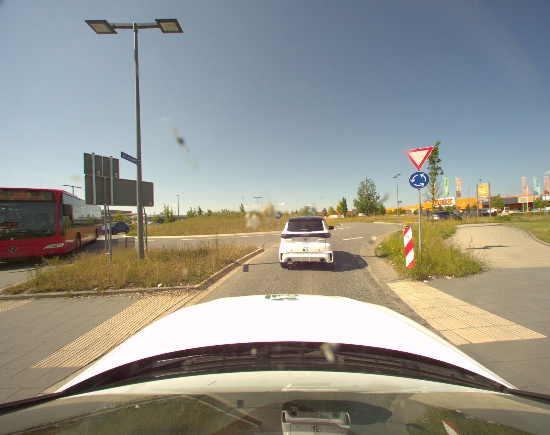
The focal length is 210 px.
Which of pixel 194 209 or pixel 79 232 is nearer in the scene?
pixel 79 232

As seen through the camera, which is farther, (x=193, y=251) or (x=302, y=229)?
(x=193, y=251)

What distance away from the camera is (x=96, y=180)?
20.9 feet

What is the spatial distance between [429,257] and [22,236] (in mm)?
13819

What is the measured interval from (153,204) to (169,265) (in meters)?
3.14

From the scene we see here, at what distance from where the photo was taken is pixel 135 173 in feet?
18.9

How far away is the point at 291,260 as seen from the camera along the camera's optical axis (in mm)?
5538

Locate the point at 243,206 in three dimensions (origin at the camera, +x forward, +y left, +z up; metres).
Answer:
(26.74, 4.66, 1.22)

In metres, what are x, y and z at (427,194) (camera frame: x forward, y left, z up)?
(15.76, -11.36, 1.62)

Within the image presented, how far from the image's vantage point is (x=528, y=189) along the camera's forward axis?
4904 centimetres

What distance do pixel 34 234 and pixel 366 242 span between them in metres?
13.8

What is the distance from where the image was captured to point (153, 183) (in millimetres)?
7704

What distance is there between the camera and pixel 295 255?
18.1 feet

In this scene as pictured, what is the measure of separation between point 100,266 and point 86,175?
2.78 metres

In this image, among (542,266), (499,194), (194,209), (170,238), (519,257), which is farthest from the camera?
(194,209)

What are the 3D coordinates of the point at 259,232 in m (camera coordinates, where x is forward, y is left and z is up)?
(16.25, 1.55, -1.26)

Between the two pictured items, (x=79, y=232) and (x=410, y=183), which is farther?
(x=79, y=232)

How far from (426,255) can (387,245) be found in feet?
6.17

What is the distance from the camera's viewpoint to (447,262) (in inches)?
196

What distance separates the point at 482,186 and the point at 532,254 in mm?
50337

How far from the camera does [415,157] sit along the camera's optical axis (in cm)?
706

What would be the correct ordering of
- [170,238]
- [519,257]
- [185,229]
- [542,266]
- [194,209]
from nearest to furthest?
[542,266] → [519,257] → [170,238] → [185,229] → [194,209]

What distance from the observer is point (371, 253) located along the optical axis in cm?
748
